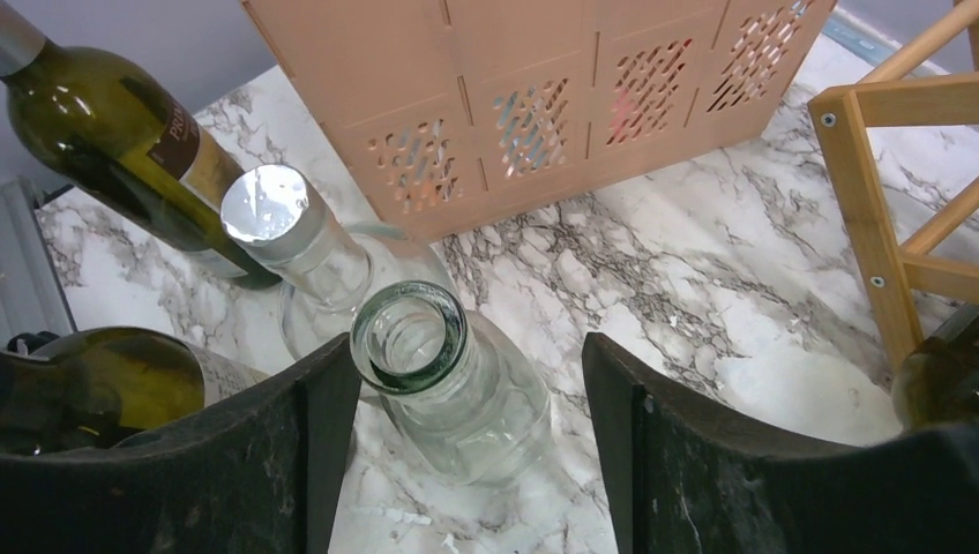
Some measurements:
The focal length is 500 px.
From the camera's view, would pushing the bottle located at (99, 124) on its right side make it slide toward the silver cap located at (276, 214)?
no
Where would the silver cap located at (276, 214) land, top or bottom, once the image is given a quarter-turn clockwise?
top
